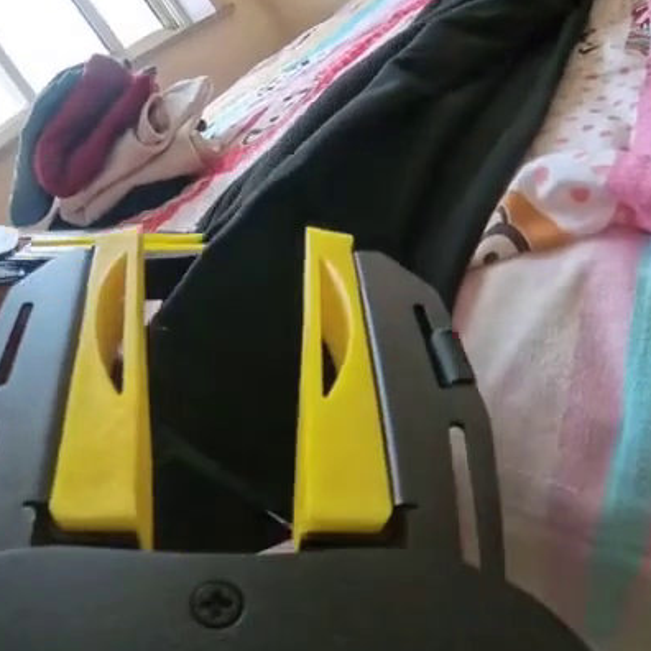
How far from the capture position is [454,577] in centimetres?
5.6

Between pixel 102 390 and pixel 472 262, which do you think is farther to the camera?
pixel 472 262

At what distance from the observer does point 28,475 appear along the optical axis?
0.06 metres

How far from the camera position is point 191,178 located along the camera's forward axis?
2.274 feet

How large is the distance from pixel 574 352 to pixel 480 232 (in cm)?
8.3

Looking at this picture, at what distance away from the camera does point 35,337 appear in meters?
0.07

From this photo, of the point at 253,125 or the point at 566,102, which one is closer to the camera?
the point at 566,102

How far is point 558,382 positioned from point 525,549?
0.08 m

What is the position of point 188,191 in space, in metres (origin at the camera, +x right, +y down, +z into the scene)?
(-0.198, -0.194, 0.629)

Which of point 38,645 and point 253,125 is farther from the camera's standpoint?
point 253,125

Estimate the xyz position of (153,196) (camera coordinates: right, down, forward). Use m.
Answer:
(-0.276, -0.207, 0.687)

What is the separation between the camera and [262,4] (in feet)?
6.27

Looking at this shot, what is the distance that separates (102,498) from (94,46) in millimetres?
2179

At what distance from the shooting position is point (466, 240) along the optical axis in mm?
232

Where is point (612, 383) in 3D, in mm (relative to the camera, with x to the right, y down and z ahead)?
(110, 25, 163)

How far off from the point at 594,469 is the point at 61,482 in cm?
17.8

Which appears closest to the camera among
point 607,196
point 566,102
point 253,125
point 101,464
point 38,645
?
point 38,645

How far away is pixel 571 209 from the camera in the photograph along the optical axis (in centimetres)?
20.0

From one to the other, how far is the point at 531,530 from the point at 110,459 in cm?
18.3

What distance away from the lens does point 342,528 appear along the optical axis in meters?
0.07

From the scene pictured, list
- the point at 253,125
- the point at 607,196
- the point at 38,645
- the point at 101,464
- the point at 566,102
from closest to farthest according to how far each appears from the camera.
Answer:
the point at 38,645 < the point at 101,464 < the point at 607,196 < the point at 566,102 < the point at 253,125

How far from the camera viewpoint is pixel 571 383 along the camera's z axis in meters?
0.17

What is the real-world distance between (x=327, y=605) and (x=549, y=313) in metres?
0.17
